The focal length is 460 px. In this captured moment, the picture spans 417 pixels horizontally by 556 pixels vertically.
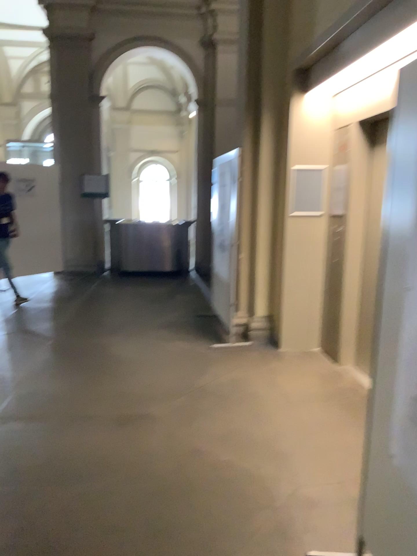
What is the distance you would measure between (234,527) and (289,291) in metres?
2.67

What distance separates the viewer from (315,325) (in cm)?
459

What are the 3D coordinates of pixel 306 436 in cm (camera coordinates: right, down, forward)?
(61, 100, 290)

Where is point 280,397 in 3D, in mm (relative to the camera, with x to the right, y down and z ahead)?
(530, 906, 3463)

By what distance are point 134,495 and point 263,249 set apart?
309cm

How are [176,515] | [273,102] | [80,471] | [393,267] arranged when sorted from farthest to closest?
[273,102], [80,471], [176,515], [393,267]

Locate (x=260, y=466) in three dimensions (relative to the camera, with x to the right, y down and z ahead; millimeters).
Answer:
(285, 1059, 2570)

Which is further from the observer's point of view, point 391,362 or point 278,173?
point 278,173

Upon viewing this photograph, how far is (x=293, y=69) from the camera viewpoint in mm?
4246

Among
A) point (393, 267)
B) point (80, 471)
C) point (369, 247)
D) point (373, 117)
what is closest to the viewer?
point (393, 267)

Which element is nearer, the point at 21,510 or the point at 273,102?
the point at 21,510

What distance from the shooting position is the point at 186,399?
11.2 feet

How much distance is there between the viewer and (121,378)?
3.78 meters

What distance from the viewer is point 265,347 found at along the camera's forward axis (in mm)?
4652

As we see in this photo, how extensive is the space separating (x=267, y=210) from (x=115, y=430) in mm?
2809

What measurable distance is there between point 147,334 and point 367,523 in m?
3.39

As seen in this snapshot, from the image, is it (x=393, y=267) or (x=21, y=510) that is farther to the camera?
(x=21, y=510)

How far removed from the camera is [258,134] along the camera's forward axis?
470 cm

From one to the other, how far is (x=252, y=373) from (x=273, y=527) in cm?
186

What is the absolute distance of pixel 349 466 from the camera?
257 centimetres

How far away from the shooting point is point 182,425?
3.01 meters

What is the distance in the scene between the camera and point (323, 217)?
4.40 meters

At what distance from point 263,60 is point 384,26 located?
6.83 ft
